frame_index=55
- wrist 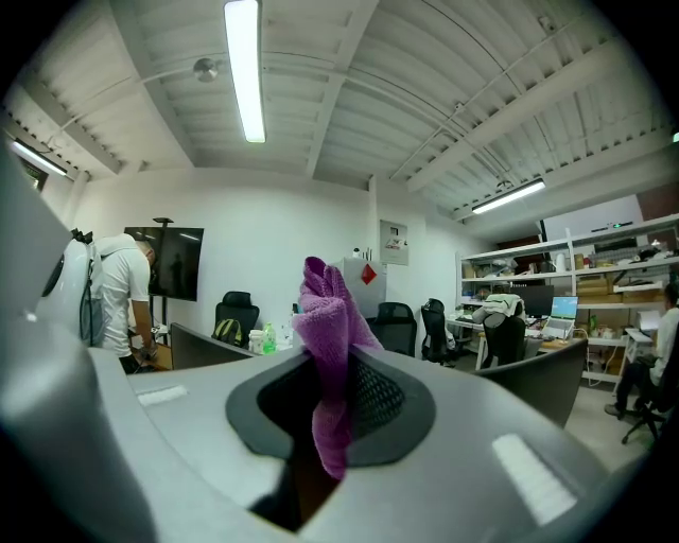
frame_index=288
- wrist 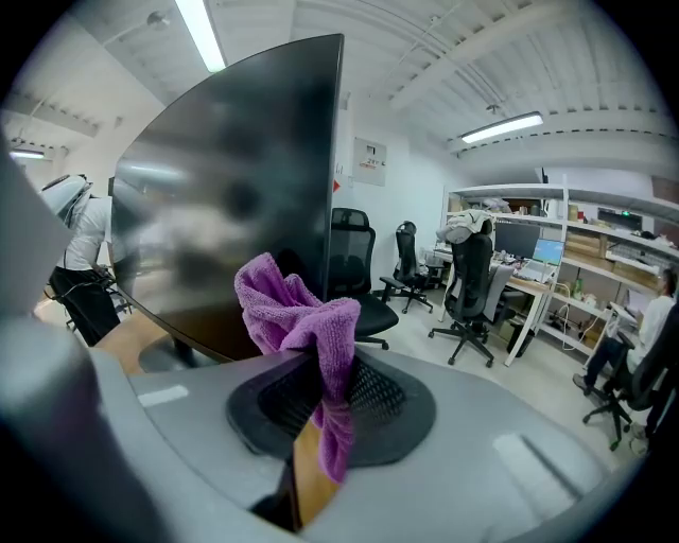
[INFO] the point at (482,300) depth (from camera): 3.0 ft.
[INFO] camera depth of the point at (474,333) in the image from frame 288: 3.7 ft.
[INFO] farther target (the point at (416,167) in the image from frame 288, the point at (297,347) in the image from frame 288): The point at (416,167) in the image from frame 288.
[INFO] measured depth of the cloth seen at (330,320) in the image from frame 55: 0.3 ft.
